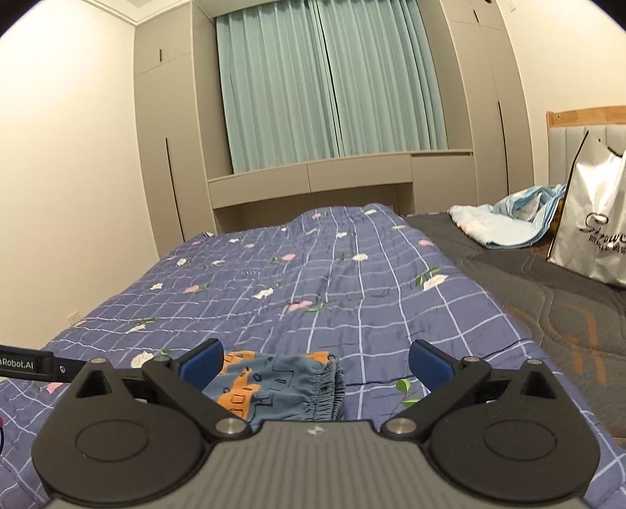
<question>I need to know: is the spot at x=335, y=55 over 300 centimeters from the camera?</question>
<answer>No.</answer>
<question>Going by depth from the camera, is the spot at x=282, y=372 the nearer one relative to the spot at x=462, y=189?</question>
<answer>Yes.</answer>
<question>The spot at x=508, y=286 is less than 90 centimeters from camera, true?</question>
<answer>Yes.</answer>
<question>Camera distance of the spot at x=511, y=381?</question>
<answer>7 centimeters.</answer>
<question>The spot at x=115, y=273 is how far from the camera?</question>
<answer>162 centimeters.</answer>
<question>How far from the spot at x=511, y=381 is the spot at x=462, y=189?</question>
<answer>211 centimeters.</answer>
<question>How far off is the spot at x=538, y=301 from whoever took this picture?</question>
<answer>46 centimeters.</answer>
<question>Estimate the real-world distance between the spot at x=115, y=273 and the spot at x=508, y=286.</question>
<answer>208 centimeters.</answer>
